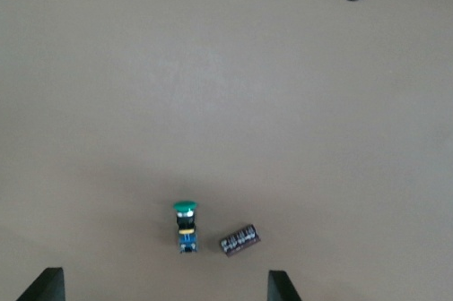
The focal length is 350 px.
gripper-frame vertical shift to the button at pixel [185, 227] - 4.0 inches down.
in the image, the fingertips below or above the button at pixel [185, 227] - Below.
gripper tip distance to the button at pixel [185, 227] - 15.3 inches.
